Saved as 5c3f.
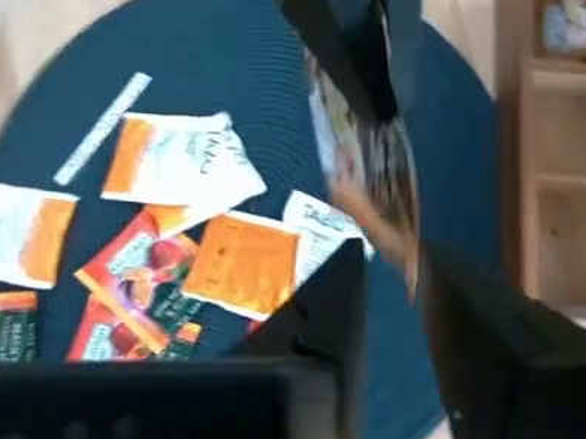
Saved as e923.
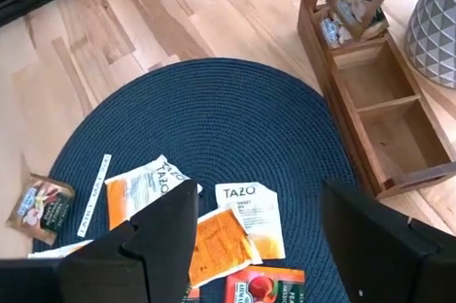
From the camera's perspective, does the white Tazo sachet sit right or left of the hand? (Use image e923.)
Left
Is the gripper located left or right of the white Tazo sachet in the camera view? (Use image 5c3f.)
Right
